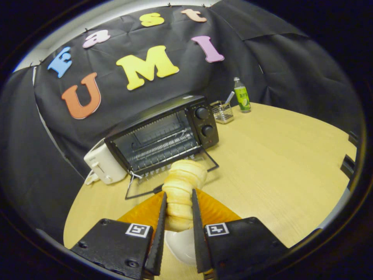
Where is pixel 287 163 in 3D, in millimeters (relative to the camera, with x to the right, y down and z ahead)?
(254, 61, 236)

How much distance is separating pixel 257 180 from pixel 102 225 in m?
0.289

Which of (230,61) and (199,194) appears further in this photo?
(230,61)

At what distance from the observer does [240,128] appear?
47.2 centimetres

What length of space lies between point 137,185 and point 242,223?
1.233 feet

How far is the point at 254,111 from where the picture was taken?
0.566 metres

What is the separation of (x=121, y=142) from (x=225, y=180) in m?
0.336

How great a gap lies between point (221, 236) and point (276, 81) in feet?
3.826

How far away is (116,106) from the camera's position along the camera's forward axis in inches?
26.41

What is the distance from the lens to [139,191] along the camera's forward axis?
33.8 centimetres

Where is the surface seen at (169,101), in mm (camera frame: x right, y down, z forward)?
(-65, -174, 480)

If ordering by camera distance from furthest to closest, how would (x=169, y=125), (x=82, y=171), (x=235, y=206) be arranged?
(x=82, y=171) > (x=169, y=125) > (x=235, y=206)

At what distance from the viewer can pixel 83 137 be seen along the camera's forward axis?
664 mm

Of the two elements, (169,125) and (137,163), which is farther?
(169,125)

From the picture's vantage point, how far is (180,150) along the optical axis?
1.336 feet

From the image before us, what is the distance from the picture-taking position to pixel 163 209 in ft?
0.328

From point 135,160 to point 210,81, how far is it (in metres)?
0.726

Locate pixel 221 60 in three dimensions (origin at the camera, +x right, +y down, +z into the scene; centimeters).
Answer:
(25.7, -65.5, 71.5)

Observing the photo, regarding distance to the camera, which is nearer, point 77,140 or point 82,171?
point 77,140

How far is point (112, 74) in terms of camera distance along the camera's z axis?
0.604 m

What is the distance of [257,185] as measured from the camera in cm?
22.7

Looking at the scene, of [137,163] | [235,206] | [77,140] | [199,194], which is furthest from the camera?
[77,140]

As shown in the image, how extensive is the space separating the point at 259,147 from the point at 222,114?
270mm
